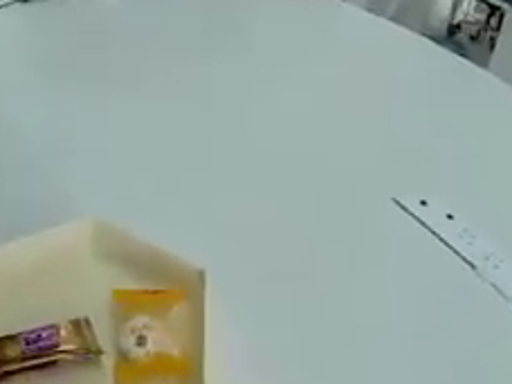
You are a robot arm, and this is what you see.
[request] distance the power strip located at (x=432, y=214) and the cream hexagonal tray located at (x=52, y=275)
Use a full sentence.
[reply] The actual distance between the power strip located at (x=432, y=214) and the cream hexagonal tray located at (x=52, y=275) is close to 392 mm.
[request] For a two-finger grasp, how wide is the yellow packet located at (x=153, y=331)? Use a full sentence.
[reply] The yellow packet located at (x=153, y=331) has a width of 50 mm.
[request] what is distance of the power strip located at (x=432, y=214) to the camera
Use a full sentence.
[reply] The estimated depth of the power strip located at (x=432, y=214) from the camera is 481 mm.
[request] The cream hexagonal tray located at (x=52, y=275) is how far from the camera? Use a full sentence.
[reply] The z-distance from the camera to the cream hexagonal tray located at (x=52, y=275) is 380 mm.
